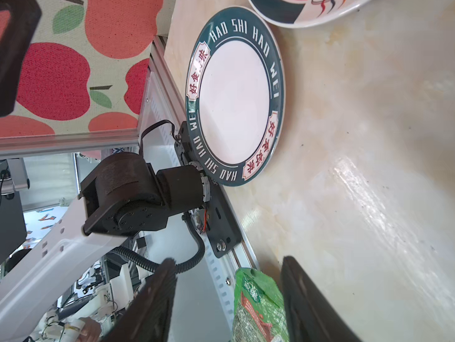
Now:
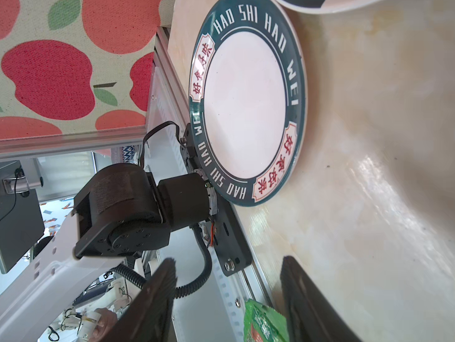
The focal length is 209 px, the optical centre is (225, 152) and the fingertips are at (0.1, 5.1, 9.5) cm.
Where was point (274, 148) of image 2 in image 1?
[260, 134]
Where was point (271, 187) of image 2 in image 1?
[258, 166]
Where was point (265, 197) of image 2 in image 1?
[253, 174]
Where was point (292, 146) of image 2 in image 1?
[274, 129]
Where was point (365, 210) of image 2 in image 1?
[329, 175]
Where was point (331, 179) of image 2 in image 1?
[304, 154]
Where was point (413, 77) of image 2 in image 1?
[357, 73]
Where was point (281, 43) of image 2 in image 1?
[265, 49]
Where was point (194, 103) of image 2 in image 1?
[191, 102]
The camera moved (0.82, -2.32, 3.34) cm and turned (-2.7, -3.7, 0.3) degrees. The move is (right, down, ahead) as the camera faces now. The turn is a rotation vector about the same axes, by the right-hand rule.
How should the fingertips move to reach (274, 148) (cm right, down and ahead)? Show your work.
In image 1: (260, 134)
Lens distortion: small
Corrected for the turn = (260, 134) rotated by (2.7, 3.7, -0.3) degrees = (274, 124)
Disparity in y = 124 - 148 = -24 px
Pixels from centre = 124 - 152 = -28 px
Depth = (focal length * move down - pixels from centre * move ahead) / disparity = (209 * (-2.32) - (-28) * 3.34) / (-24) = (-484.88 - (-93.52)) / (-24) = -391.36 / (-24) = 16.3 cm
Right of the camera = (x - centre x) * depth / focal length = (274 - 225) * 16.3 / 209 = 3.8 cm
Down from the camera = (y - centre y) * depth / focal length = (148 - 152) * 16.3 / 209 = -0.3 cm
Offset = (right, down, depth) - fingertips = (3.8, -0.3, 16.3) - (0.1, 5.1, 9.5) = (3.7, -5.4, 6.8) cm
Between the fingers? no
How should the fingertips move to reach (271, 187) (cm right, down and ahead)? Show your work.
In image 1: (258, 166)
Lens distortion: small
Corrected for the turn = (258, 166) rotated by (2.7, 3.7, -0.3) degrees = (272, 156)
Disparity in y = 156 - 187 = -31 px
Pixels from centre = 156 - 152 = 4 px
Depth = (focal length * move down - pixels from centre * move ahead) / disparity = (209 * (-2.32) - 4 * 3.34) / (-31) = (-484.88 - 13.36) / (-31) = -498.24 / (-31) = 16.1 cm
Right of the camera ~ 3.5 cm
Down from the camera ~ 2.5 cm
Offset = (right, down, depth) - fingertips = (3.5, 2.5, 16.1) - (0.1, 5.1, 9.5) = (3.4, -2.6, 6.6) cm
Between the fingers? no
